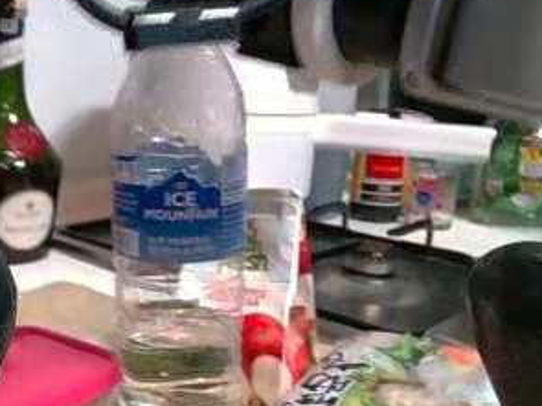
green wine bottle position in the image:
(13, 144)
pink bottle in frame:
N
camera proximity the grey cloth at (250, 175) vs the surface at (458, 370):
not in the image
